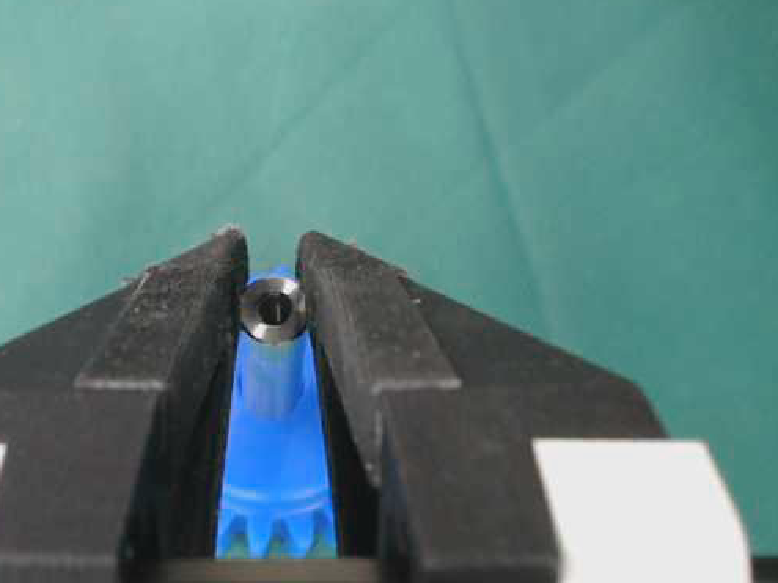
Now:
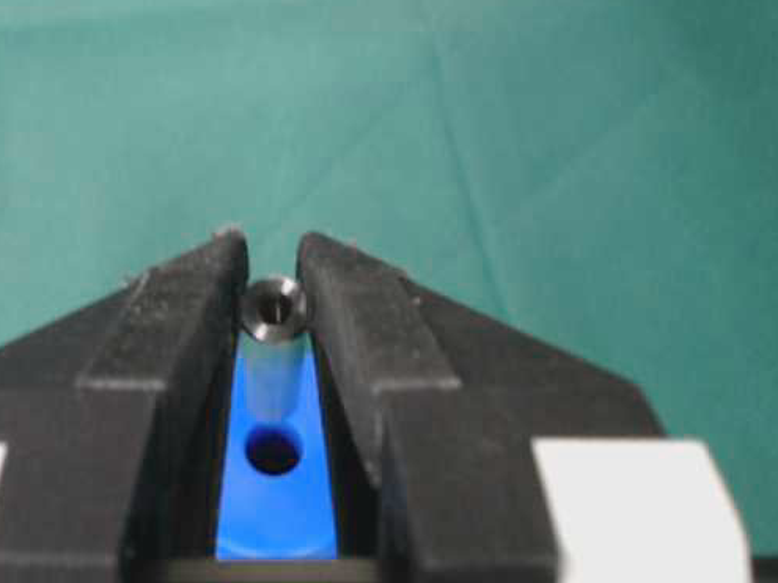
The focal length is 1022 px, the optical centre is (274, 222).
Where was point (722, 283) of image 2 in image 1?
[751, 207]
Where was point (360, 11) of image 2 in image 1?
out of view
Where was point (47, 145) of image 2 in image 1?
[25, 64]
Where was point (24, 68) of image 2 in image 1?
out of view
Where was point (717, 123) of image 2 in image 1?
[747, 36]
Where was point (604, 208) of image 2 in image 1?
[625, 127]
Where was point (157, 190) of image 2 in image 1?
[144, 112]
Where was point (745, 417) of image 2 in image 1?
[776, 349]
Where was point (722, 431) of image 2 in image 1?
[751, 364]
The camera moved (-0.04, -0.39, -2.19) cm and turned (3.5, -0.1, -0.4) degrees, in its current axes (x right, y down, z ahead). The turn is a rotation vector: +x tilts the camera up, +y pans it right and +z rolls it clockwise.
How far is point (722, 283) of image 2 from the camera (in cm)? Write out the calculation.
Match in image 1: (751, 207)
Lens distortion: small
With the camera's turn undone = (751, 207) rotated by (-3.5, 0.1, 0.4) degrees = (754, 273)
Shift in x = 754 - 722 = 32 px
Pixels from centre = 754 - 274 = 480 px
Depth = (focal length · move right - pixels from centre · move ahead) / shift = (1022 · (-0.04) - 480 · (-2.19)) / 32 = (-40.88 - (-1051.2)) / 32 = 1010.32 / 32 = 31.6 cm
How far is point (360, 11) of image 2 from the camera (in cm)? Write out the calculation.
Match in image 1: out of view, so can't triangulate
Estimated depth ≈ 35.8 cm
